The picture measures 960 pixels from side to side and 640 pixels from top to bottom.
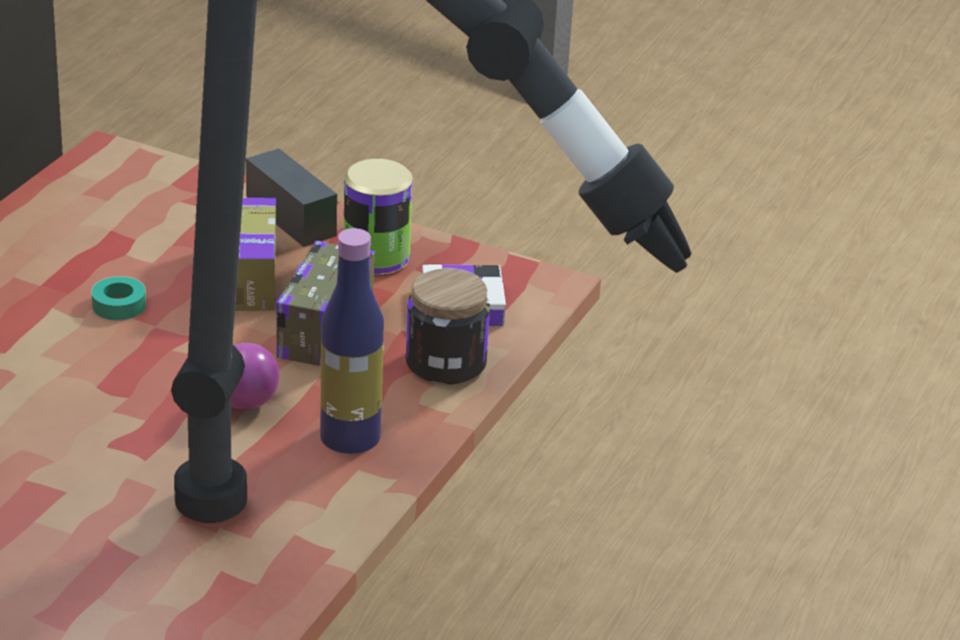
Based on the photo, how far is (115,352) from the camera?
7.685 feet

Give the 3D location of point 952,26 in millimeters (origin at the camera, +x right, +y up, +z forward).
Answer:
(942, 585, 4511)

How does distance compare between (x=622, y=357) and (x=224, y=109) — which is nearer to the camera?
(x=224, y=109)

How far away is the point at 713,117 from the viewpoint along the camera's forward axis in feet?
13.60

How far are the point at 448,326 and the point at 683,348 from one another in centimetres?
128.2

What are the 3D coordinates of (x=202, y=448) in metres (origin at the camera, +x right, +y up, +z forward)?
(-0.256, -0.118, 2.084)

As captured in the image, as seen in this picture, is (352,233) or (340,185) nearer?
(352,233)

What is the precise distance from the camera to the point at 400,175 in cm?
245.5

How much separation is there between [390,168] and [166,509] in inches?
20.44

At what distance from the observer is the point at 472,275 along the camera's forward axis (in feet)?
7.62

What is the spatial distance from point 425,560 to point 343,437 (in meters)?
0.88

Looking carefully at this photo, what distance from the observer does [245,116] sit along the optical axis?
1.90 meters

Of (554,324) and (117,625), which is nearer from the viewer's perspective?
(117,625)

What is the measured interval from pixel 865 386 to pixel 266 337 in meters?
1.35

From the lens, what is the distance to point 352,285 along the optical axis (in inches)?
83.71

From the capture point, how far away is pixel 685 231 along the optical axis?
3803 mm

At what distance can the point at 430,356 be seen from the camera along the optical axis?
2301mm

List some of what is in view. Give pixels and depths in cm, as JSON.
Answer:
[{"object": "jar", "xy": [447, 326], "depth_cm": 227.7}]
